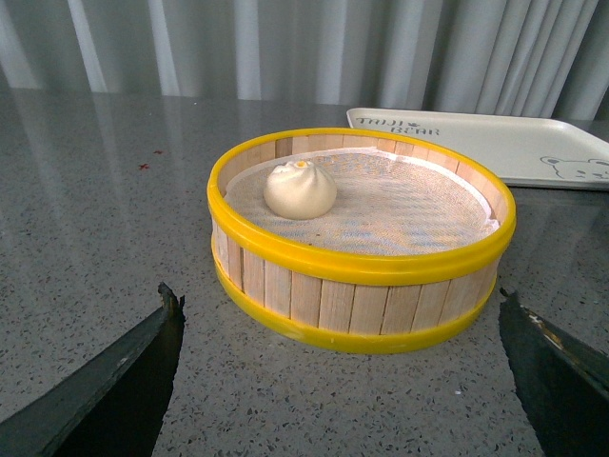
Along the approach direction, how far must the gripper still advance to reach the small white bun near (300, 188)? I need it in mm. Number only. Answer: 188
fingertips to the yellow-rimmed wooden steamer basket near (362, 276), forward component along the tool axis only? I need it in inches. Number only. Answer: 3.1
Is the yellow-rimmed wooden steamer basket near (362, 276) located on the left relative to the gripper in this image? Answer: No
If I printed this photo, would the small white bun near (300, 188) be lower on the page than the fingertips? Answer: No
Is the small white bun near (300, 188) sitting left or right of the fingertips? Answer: left
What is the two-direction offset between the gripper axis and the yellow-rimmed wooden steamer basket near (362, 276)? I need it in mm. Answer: right: 21, down: 46
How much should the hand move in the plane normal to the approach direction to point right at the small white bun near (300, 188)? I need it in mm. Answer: left: 11, down: 45
